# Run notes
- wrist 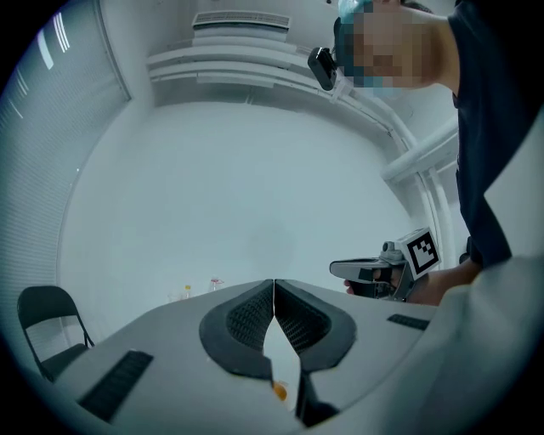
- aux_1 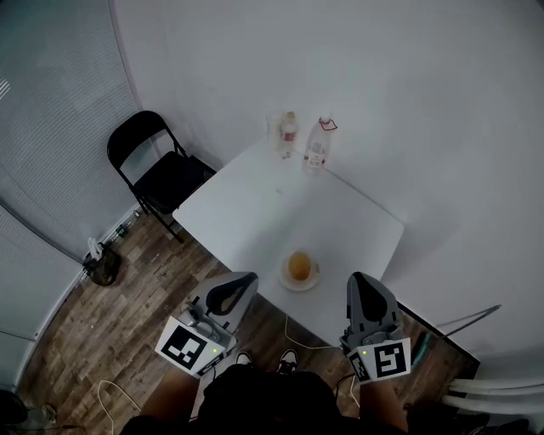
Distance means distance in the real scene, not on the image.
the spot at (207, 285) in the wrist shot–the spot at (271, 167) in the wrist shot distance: 900 mm.
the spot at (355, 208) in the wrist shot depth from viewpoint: 1024 mm.
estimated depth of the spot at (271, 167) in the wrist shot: 949 mm.
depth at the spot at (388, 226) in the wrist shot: 1082 mm.
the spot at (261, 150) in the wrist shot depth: 987 mm.
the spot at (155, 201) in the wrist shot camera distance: 683 mm.
